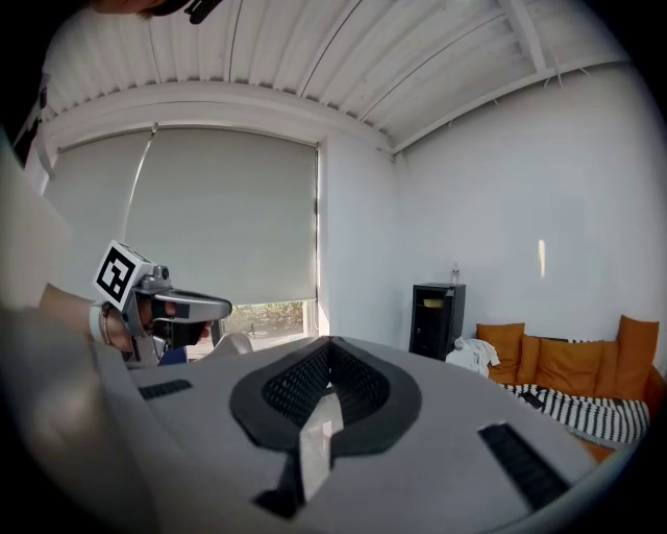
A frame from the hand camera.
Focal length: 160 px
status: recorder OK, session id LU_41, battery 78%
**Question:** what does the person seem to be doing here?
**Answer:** Operating a hand-held gripper

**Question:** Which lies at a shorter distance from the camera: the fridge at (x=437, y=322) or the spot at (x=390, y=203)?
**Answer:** The fridge at (x=437, y=322)

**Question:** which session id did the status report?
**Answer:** LU_41

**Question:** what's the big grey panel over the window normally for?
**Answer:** Blocking sunlight and giving privacy

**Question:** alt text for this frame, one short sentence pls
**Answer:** Fisheye view of a white room with a lowered window blind, a couch and a hand holding a gripper with a square marker.

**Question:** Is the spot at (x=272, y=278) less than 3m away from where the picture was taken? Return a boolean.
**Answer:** True

